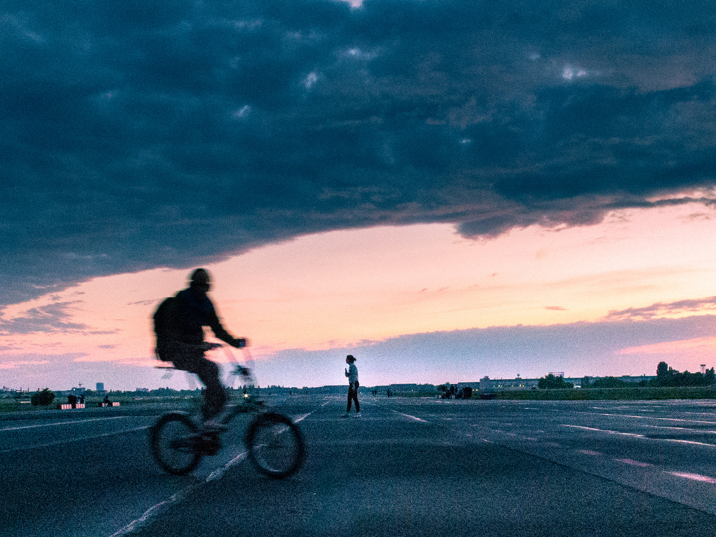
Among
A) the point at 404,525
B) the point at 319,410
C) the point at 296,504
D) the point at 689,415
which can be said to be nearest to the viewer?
the point at 404,525

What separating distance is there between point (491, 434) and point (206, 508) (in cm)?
1052

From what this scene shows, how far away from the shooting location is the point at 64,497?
299 inches

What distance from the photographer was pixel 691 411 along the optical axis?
28.9 metres

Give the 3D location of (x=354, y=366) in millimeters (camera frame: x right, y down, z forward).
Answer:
(-131, 3371, 26568)

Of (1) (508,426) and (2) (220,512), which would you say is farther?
(1) (508,426)

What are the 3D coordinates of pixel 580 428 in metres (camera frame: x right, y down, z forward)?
(5.16, 3.72, 17.83)

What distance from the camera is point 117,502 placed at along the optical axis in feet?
23.7

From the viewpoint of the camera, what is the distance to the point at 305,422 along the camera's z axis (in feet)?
75.2

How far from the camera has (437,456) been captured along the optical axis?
37.2ft

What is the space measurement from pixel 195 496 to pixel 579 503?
361cm

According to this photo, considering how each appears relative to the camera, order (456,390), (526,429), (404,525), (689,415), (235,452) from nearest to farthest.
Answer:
1. (404,525)
2. (235,452)
3. (526,429)
4. (689,415)
5. (456,390)

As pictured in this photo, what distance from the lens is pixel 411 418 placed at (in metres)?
24.8

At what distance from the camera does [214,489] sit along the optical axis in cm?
809

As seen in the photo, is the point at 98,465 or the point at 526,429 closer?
the point at 98,465

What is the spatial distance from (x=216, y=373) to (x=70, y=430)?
1324 cm

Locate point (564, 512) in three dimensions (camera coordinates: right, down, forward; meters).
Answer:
(1.69, 2.00, 6.31)

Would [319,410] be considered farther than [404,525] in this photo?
Yes

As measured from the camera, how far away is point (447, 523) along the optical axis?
594cm

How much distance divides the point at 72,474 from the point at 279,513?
4.20 m

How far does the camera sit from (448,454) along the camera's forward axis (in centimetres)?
1173

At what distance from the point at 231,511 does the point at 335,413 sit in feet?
82.5

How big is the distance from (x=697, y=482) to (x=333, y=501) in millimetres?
3996
